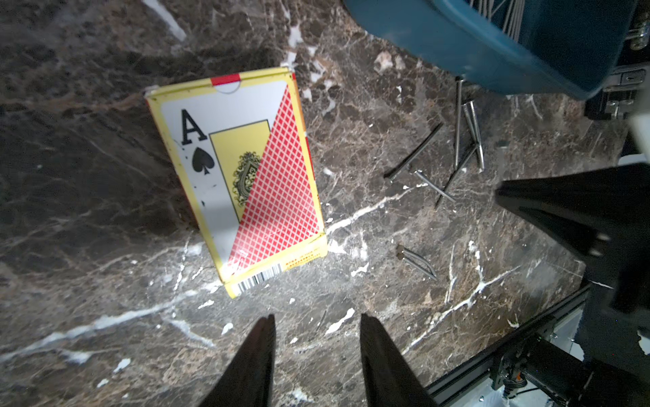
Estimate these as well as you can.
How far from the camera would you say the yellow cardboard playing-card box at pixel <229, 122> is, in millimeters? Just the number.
107
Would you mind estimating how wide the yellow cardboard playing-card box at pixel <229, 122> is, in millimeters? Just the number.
64
